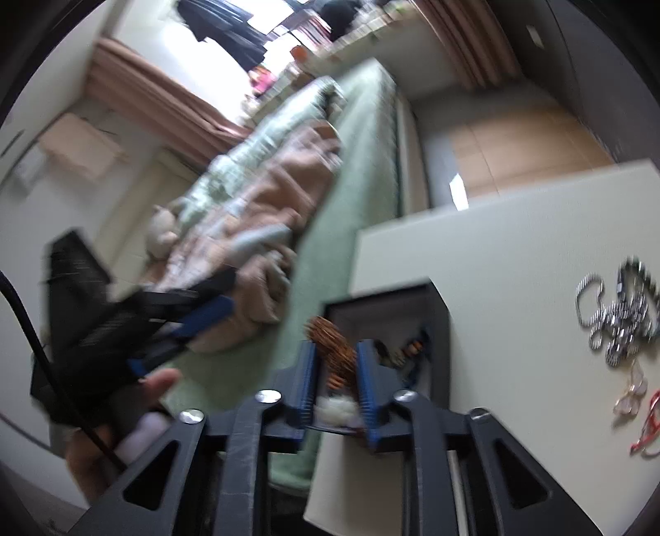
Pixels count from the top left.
farther of the spot at <193, 391> and the black box at <439, 330> = spot at <193, 391>
the spot at <470, 406> camera range (centimetres) = 16.1
viewer distance to the spot at <363, 471> (centimetres) = 18.2
camera depth of the spot at <161, 281> (centimetres) = 117.7
